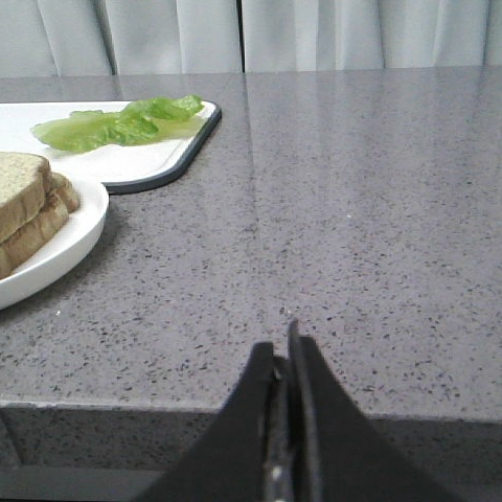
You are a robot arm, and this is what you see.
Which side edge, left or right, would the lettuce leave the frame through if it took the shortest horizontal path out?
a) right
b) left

b

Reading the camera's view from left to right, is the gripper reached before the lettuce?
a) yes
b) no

b

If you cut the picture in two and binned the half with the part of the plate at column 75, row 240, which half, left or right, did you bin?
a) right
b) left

b

